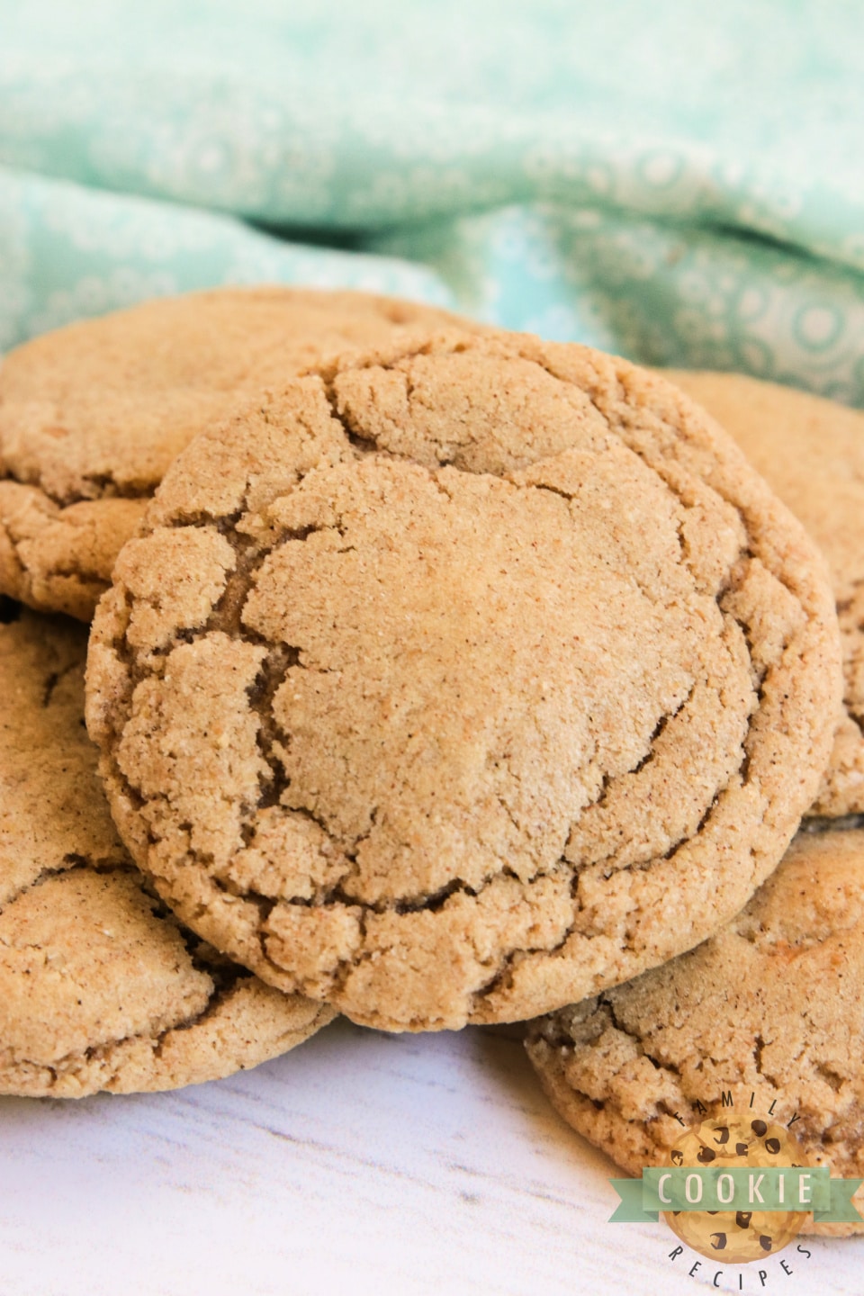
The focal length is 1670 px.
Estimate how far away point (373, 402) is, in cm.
20.1
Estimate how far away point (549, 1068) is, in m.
0.192
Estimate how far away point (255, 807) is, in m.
0.183
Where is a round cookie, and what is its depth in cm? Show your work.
Location: (462, 680)
Edges: (103, 753), (829, 608)
Size in the image = √((829 − 103)² + (753 − 608)²) = 740 px
Real size ≈ 8.3 cm
Depth = focal length × real size / size in the image = 1670 × 8.3 / 740 = 18.7 cm
